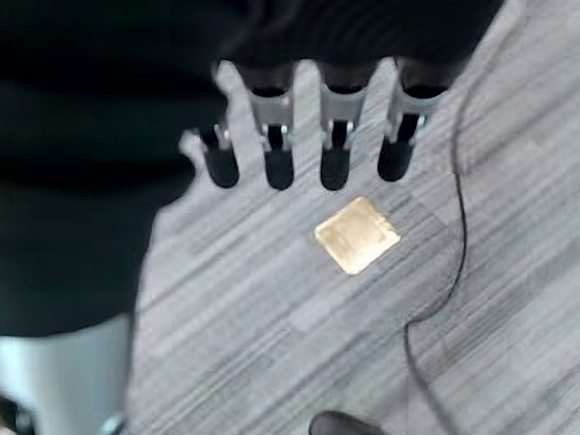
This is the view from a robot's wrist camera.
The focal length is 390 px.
Query: which is nearer, the point at (485,429) or the point at (314,263)
Result: the point at (485,429)
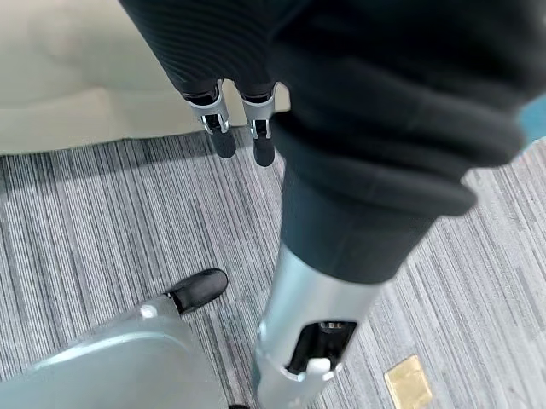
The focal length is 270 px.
Query: which is nearer, the point at (258,67) or the point at (328,338)
Result: the point at (258,67)
